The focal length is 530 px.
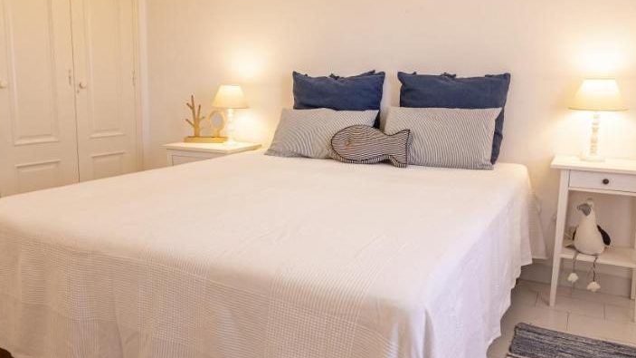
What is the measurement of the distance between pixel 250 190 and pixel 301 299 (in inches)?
38.2

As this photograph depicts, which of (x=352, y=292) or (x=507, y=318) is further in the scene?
(x=507, y=318)

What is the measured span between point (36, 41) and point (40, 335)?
7.76 ft

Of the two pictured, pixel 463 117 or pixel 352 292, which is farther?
pixel 463 117

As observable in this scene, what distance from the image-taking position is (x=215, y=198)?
6.51 ft

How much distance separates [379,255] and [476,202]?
2.47 feet

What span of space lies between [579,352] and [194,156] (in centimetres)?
252

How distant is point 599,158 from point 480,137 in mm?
642

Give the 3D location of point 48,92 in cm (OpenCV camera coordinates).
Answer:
(-178, -57, 350)

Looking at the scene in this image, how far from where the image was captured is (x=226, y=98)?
360cm

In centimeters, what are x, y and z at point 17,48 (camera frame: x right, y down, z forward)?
(-186, -81, 329)

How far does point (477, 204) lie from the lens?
1936 mm

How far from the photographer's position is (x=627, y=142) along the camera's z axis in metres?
2.77

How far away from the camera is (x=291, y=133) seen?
309cm

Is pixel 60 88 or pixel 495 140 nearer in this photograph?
pixel 495 140

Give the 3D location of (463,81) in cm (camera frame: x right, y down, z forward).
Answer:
(81, -55, 292)

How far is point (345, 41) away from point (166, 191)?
69.7 inches

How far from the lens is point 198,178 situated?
2414mm

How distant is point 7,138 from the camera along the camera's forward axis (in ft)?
10.8

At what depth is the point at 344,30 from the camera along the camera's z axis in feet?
11.1

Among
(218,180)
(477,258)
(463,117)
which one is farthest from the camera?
(463,117)

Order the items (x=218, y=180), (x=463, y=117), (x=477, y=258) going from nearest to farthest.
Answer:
(x=477, y=258), (x=218, y=180), (x=463, y=117)

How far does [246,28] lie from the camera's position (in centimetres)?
375
